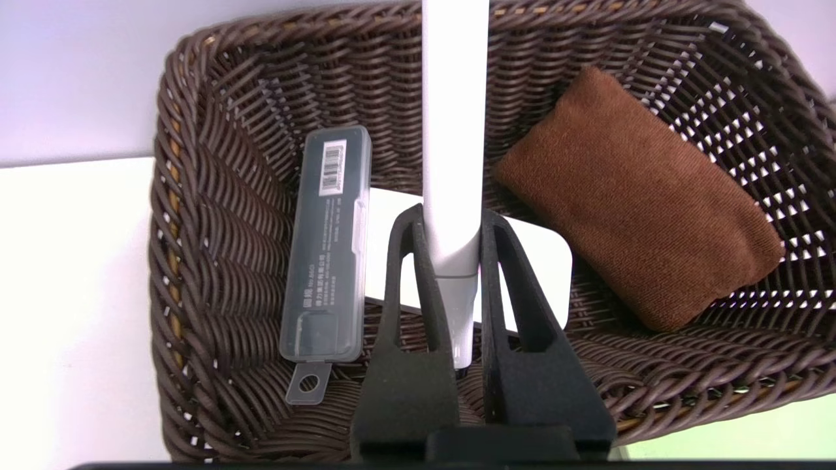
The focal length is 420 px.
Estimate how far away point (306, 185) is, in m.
0.214
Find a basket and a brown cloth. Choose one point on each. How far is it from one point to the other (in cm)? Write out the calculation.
Basket: at (274, 77), depth ≈ 20.5 cm
Brown cloth: at (651, 213), depth ≈ 20.2 cm
Difference across the image ≈ 19.4 cm
Depth difference = 20.5 - 20.2 = 0.3 cm
Total distance = √(difference across the image² + depth difference²) = √(19.4² + 0.3²) = 19.4 cm
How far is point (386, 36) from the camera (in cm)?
20.0
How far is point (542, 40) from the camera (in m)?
0.218
